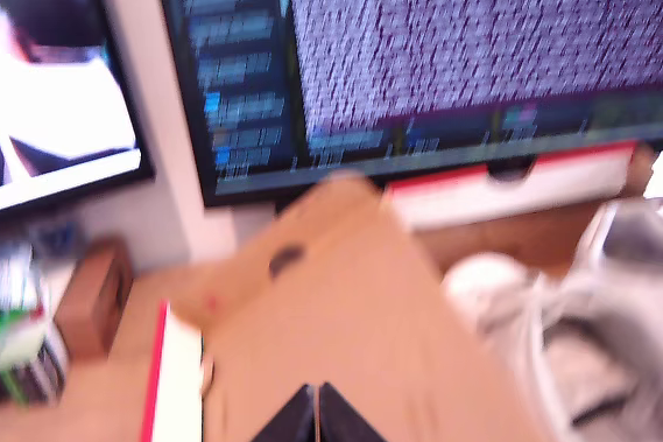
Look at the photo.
Input: For a 13 cm opening, is the shoebox seen at (x=94, y=300) narrow enough? (Y/N)
Output: Y
Input: what depth is the shoebox seen at (x=94, y=300) at
Use cm.
Output: About 46.6 cm
